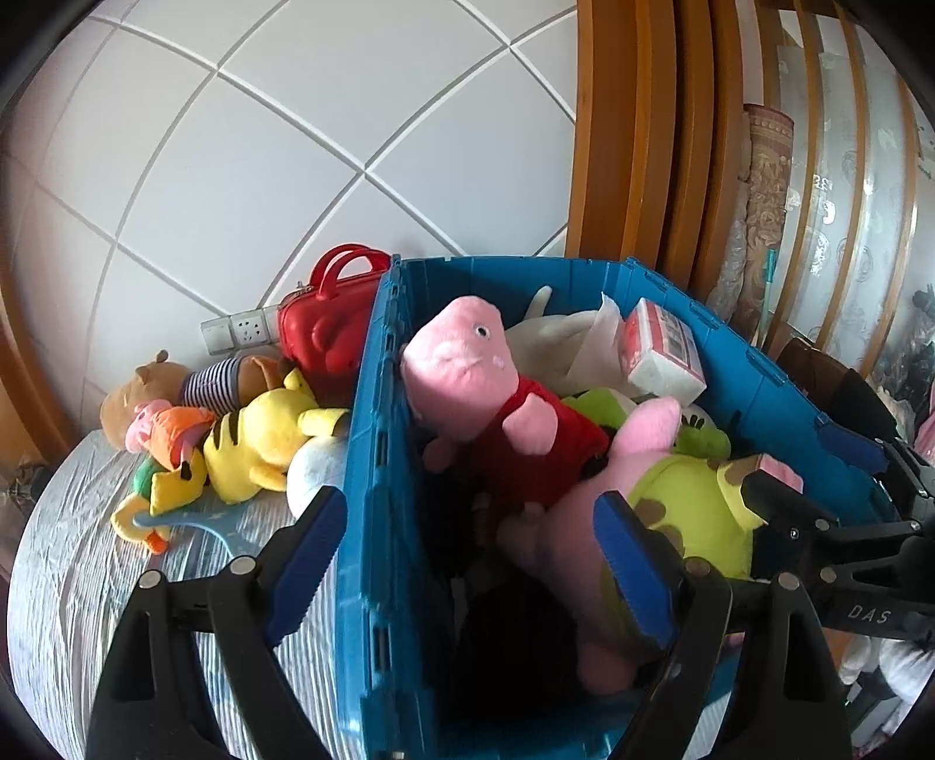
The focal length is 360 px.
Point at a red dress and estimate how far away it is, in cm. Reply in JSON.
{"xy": [518, 479], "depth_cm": 27.4}
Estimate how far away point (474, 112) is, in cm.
55.3
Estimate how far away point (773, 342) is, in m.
0.944
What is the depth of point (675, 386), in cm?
33.3
